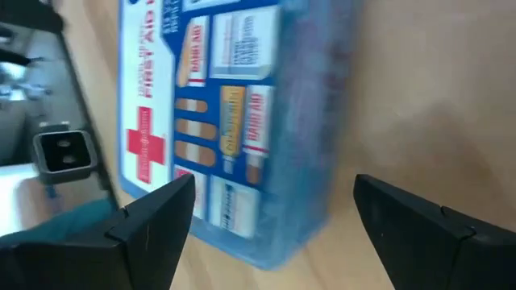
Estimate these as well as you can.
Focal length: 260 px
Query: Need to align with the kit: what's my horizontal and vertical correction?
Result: Left by 0.020 meters, up by 0.026 meters.
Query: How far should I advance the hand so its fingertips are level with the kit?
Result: Around 0.011 meters.
